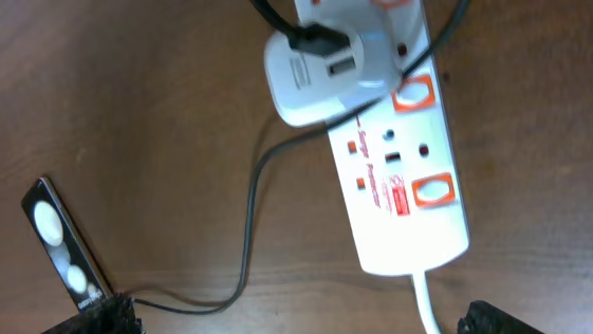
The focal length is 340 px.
### I want to know how far the phone is from the camera.
395 mm

### How far sideways must you move the gripper to be aligned with the phone?
Left 251 mm

